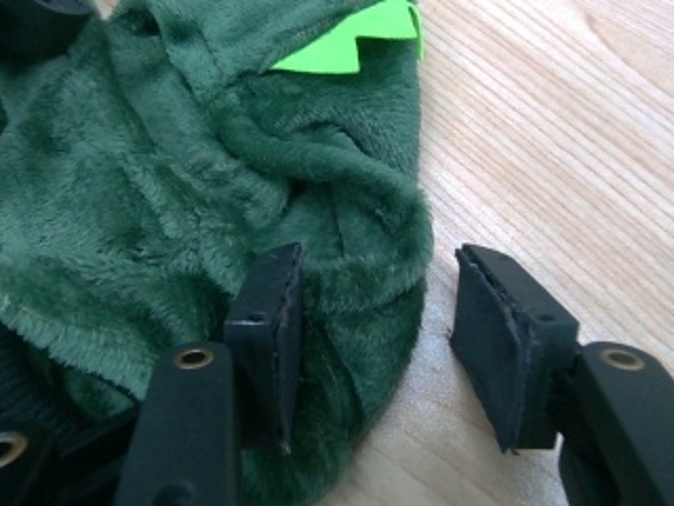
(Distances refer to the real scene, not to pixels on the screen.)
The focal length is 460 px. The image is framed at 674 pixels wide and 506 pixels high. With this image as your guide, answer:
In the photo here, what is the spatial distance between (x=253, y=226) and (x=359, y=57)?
0.149ft

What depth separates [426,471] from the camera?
98 mm

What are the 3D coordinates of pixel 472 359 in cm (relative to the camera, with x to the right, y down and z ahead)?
(2.7, 2.1, 9.1)

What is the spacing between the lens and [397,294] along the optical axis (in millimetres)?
88

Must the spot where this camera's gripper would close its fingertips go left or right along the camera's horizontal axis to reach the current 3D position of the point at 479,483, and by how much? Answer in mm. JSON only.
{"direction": "right", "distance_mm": 20}

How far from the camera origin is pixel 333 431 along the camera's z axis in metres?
0.084

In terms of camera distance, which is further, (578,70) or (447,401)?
(578,70)

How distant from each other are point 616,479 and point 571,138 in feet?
0.316

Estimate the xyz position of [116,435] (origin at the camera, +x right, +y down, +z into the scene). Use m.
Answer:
(-0.031, 0.026, 0.065)

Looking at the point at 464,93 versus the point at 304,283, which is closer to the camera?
the point at 304,283

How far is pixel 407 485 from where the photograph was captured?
9.8 cm

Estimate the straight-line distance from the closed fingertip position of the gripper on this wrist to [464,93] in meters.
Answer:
0.064

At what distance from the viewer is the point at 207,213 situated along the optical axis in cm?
9.2

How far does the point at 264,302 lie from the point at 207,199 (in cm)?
3.3

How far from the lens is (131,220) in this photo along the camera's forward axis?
0.294ft

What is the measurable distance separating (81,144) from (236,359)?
0.076 meters

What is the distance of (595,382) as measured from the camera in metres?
0.061

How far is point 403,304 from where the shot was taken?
0.294 feet

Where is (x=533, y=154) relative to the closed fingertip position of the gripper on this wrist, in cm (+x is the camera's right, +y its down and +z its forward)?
(4.3, -3.5, 1.0)

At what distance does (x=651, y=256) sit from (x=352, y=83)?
0.083m

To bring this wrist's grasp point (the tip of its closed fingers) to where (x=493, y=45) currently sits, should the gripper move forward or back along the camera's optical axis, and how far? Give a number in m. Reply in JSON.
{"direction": "forward", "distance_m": 0.024}

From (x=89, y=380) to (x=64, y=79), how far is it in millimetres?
89

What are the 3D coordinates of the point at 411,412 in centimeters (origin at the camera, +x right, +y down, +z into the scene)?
(1.7, 3.6, 10.3)

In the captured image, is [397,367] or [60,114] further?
[60,114]

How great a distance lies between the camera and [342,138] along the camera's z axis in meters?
0.098
